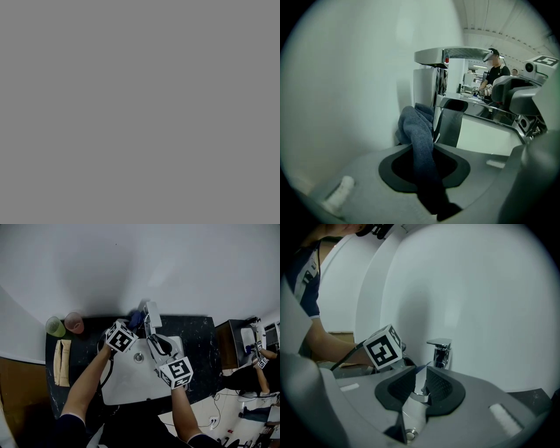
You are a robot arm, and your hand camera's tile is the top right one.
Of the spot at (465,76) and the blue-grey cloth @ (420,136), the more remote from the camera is the spot at (465,76).
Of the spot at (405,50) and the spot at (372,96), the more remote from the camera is the spot at (405,50).
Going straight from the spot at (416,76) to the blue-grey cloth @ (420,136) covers 0.092m.
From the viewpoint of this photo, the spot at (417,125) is 0.100m away.
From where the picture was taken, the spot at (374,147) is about 0.104m away.
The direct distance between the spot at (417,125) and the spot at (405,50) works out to 0.150m.
